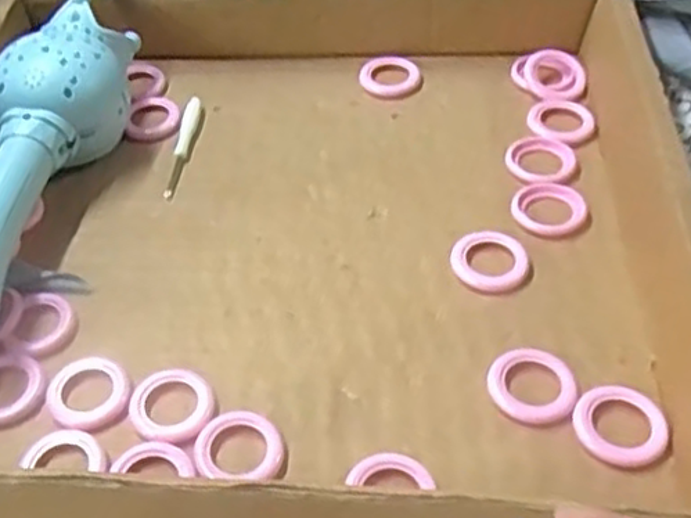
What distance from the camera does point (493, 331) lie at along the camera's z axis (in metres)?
0.408

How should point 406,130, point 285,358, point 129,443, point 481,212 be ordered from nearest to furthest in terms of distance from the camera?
point 129,443 → point 285,358 → point 481,212 → point 406,130

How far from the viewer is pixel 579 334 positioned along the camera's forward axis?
40.8 centimetres

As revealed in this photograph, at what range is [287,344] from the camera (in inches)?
15.95

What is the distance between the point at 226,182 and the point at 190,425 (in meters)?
0.165

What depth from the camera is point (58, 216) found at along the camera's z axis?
46.7cm

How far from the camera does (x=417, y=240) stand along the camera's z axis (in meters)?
0.448

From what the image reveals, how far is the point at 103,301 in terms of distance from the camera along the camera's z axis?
0.420m

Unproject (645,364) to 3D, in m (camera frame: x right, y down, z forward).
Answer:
(0.134, 0.047, 0.395)

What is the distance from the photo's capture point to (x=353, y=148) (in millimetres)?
504

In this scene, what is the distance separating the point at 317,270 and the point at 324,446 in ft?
0.335

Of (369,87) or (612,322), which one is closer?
(612,322)

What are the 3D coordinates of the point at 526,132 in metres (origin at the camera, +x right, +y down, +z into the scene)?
(0.103, -0.072, 0.504)

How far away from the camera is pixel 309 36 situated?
563 millimetres

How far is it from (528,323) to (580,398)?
0.048 meters

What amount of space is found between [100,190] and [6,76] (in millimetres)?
80

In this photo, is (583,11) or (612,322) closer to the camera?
(612,322)

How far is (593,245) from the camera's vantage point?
44.4 cm

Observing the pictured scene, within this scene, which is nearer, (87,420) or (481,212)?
(87,420)

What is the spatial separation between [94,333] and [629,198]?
285 millimetres

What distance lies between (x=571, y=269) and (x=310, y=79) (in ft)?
0.713

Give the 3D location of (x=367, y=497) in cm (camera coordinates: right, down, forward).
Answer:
(0.8, 8.3, 29.7)

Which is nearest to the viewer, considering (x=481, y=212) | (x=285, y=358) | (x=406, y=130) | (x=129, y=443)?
(x=129, y=443)
